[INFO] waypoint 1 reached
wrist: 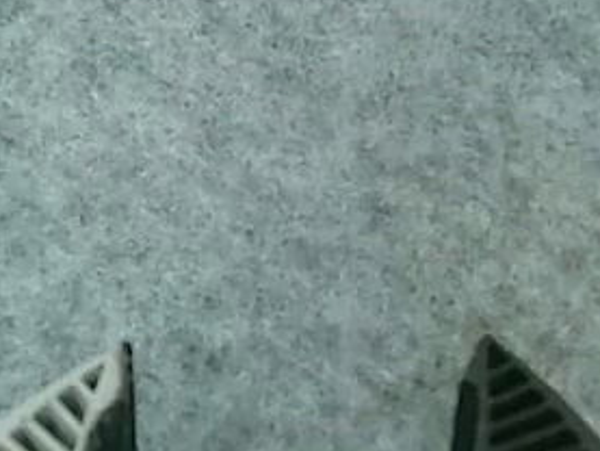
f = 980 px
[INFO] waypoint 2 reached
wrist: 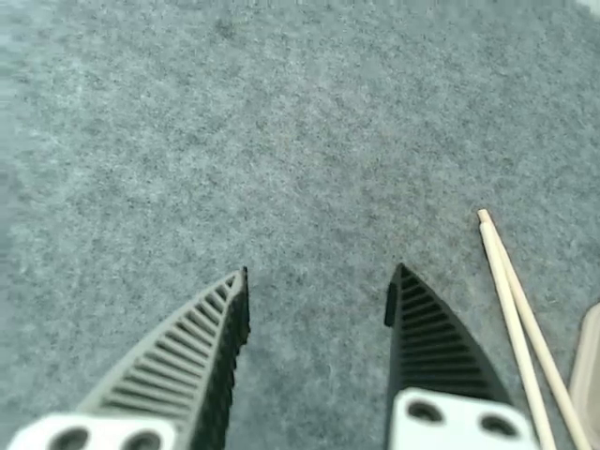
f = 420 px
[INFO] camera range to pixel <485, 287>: 18.7 cm
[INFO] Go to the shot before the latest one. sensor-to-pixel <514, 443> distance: 10.7 cm
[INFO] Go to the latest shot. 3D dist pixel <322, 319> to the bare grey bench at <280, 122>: 8.7 cm
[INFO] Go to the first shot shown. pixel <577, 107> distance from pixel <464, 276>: 4.7 cm
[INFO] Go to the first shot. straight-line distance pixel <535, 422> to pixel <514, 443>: 0.5 cm
